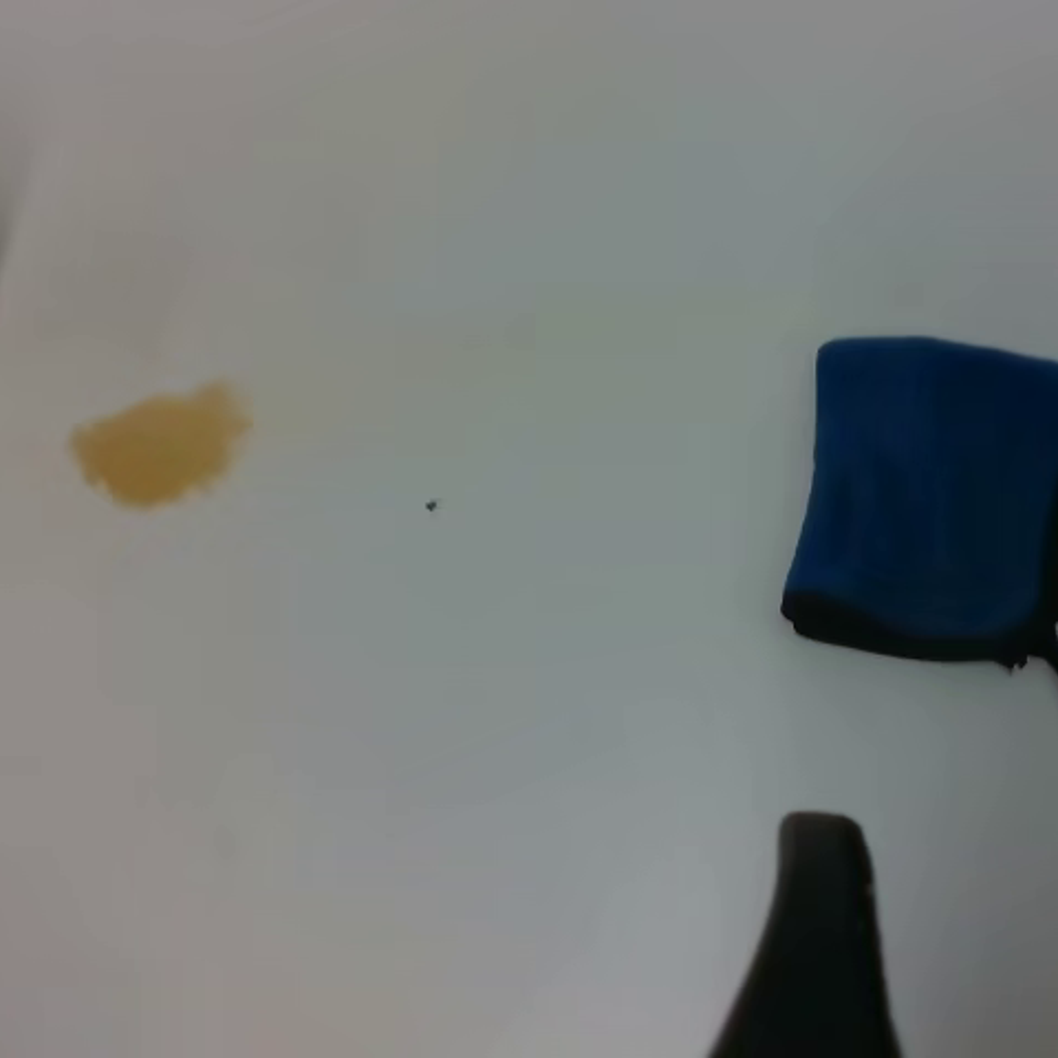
If you covered the left half of this photo with your hand, would most of the blue rag @ (948, 541) still be visible? -> yes
If the stain @ (170, 446) were slid straight toward the blue rag @ (948, 541), would it move left or right across the image? -> right
